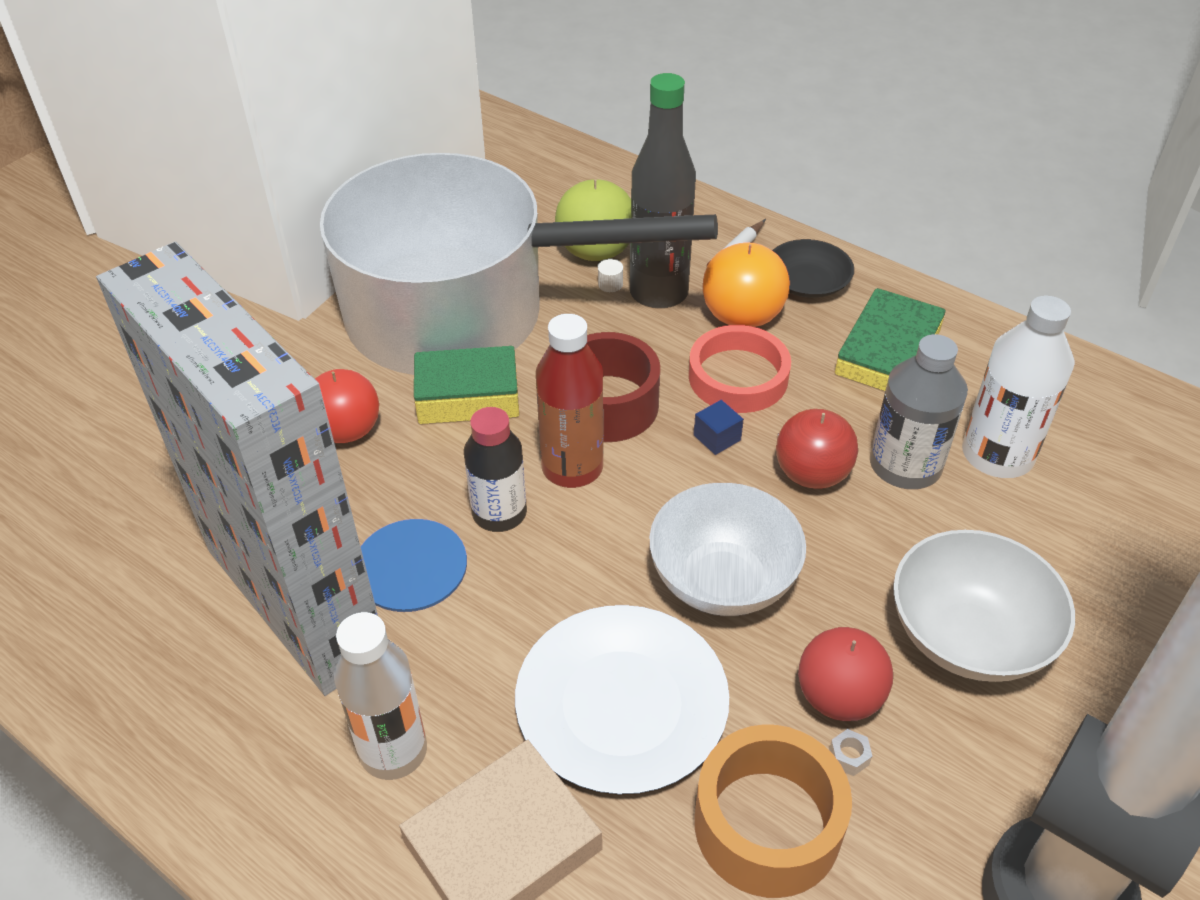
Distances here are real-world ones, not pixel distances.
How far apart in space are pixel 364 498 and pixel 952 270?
1.663m

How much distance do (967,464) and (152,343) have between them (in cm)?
67.3

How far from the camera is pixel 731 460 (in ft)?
3.351

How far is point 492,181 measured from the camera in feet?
3.762

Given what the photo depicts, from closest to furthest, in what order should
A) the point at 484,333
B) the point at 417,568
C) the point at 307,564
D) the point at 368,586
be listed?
the point at 307,564, the point at 368,586, the point at 417,568, the point at 484,333

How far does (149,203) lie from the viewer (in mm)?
1149

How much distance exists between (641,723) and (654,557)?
0.126 m

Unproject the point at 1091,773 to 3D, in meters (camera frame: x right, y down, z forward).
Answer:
(0.266, 0.175, 0.631)

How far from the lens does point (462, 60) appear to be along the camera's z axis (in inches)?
48.31

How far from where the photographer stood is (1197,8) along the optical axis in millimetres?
3062

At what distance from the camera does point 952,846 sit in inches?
30.83

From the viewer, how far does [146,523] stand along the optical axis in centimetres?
97.7

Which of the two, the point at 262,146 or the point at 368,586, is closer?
the point at 368,586

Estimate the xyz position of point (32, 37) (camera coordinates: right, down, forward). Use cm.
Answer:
(-52.0, -37.8, 106.6)

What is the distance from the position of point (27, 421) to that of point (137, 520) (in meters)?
0.176

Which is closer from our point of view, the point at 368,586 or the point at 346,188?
the point at 368,586

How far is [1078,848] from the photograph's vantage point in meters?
0.651
